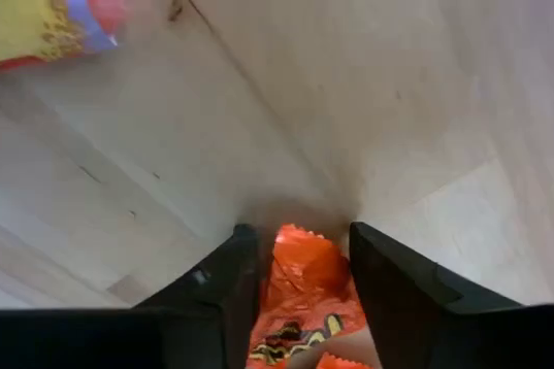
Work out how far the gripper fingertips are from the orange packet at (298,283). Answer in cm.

1.6 centimeters.

